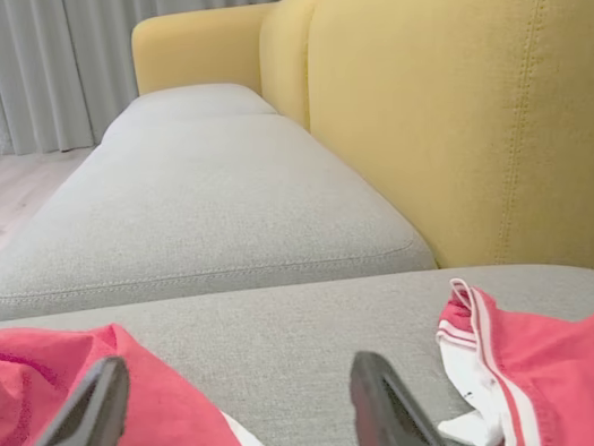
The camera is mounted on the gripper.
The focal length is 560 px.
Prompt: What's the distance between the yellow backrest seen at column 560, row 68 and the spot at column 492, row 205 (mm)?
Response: ~142mm.

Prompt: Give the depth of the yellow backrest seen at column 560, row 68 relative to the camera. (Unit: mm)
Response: ~570mm.

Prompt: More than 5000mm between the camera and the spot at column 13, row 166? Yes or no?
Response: No.

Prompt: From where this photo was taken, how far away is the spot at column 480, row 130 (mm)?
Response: ~634mm.

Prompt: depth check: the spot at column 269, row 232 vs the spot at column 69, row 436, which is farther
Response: The spot at column 269, row 232.

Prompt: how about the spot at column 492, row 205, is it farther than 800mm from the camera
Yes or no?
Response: No.

